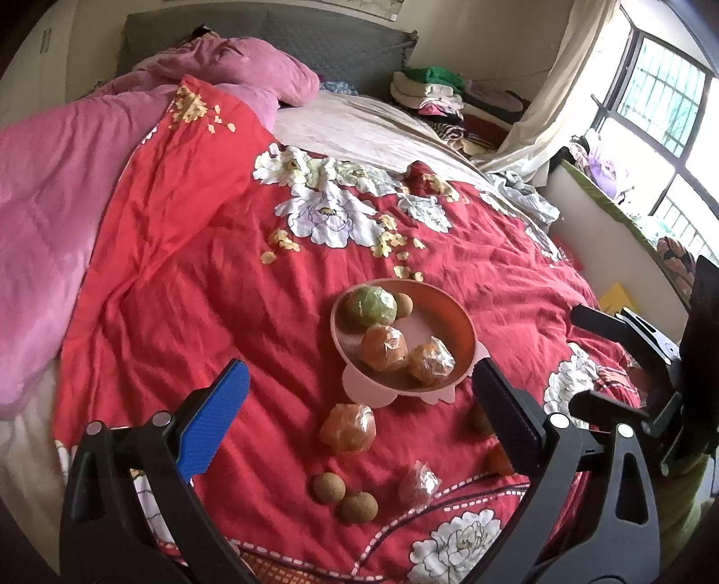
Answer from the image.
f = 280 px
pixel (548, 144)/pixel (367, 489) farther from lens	pixel (548, 144)
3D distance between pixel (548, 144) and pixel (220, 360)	189.6 centimeters
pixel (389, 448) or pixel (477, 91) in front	pixel (389, 448)
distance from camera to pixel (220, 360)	20.1 centimeters
